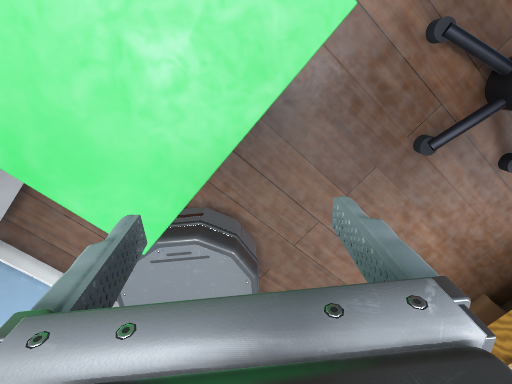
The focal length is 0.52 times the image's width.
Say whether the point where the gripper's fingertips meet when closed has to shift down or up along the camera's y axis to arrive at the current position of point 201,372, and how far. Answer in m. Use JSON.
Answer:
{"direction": "down", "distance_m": 0.021}

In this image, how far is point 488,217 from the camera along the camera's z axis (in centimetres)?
123.4

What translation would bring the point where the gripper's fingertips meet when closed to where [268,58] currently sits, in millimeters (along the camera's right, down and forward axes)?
(23, -154, 121)

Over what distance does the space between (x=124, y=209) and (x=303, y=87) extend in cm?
82.0

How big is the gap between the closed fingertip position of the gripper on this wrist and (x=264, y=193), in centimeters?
96.3

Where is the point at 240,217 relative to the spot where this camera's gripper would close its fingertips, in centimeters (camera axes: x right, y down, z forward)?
(-5.5, 9.1, 99.7)

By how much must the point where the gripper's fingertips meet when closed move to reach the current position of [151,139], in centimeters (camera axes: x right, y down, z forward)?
(-10.7, -7.6, 14.5)

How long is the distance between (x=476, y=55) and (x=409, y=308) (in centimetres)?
116.8

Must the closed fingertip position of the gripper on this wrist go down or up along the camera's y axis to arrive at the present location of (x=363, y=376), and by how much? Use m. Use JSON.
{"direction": "down", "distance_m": 0.018}

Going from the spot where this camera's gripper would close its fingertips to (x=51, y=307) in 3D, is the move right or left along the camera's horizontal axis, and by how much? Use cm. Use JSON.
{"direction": "left", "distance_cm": 5.8}

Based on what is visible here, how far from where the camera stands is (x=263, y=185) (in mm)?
1111

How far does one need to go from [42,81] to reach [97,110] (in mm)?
56

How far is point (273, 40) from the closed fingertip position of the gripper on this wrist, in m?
0.207

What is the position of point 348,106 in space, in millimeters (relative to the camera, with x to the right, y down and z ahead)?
(340, -315, 1012)

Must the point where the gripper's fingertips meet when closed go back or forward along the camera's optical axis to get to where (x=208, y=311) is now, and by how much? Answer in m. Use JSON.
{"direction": "back", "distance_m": 0.093}

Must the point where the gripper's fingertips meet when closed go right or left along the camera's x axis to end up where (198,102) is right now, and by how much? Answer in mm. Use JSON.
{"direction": "left", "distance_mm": 52}

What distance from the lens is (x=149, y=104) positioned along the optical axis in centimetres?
29.4

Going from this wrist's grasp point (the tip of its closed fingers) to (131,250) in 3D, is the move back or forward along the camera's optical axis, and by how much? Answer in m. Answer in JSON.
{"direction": "back", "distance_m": 0.022}

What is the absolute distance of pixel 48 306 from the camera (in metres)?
0.092

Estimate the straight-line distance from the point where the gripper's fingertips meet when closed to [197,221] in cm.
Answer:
84.2
